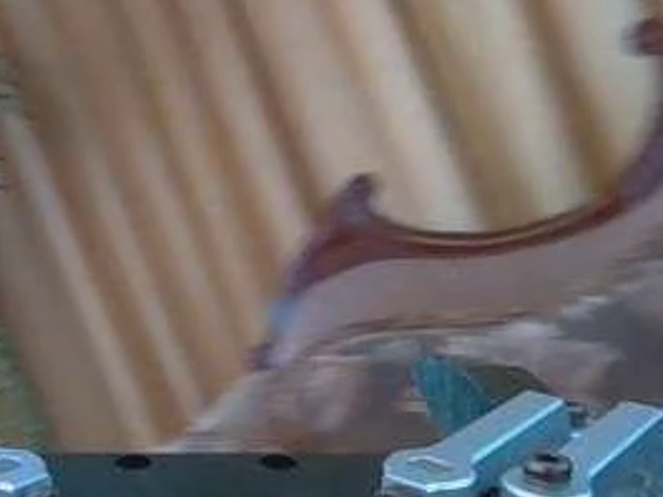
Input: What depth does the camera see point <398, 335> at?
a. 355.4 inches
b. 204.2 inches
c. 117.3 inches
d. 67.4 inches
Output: d
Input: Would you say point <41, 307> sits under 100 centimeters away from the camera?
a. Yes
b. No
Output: b
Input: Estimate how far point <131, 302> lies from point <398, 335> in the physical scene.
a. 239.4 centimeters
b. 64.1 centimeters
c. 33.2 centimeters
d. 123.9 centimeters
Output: d
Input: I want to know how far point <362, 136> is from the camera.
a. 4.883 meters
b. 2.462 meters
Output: b
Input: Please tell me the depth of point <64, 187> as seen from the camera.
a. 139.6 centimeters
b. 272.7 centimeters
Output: b
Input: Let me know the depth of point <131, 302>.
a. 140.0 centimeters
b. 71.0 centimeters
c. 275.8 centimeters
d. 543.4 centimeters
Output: c
